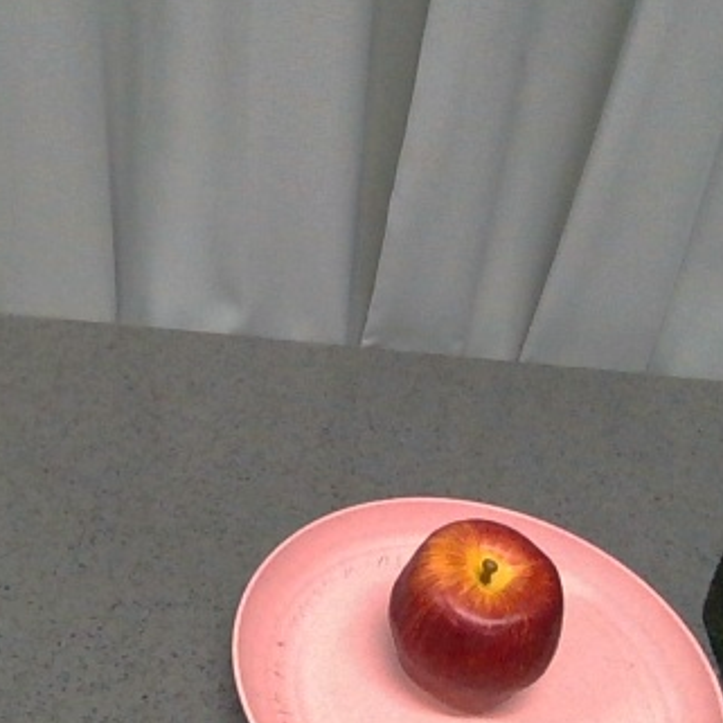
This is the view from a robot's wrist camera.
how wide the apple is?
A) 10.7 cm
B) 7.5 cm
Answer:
B
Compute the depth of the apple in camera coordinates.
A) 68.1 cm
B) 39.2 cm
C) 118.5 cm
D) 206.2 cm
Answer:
B
